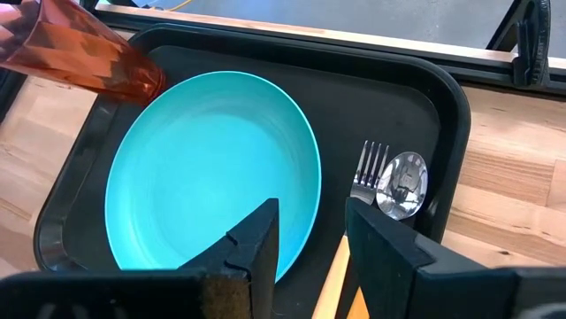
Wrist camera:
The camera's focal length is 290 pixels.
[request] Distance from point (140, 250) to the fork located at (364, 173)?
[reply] About 25.8 cm apart.
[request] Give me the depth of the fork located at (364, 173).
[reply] I'd estimate 28.1 cm.
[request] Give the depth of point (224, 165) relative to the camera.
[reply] Somewhere near 33.1 cm.
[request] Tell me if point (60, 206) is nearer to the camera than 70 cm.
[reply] Yes
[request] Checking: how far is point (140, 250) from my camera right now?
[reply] I'd estimate 31.7 cm.
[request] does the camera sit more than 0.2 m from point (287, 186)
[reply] Yes
